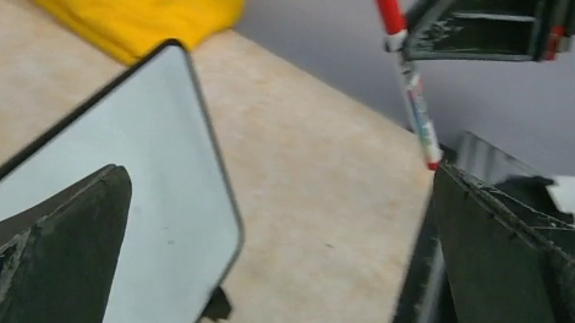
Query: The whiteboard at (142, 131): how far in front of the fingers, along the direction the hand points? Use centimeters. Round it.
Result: Around 14 cm
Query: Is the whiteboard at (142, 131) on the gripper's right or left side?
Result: Left
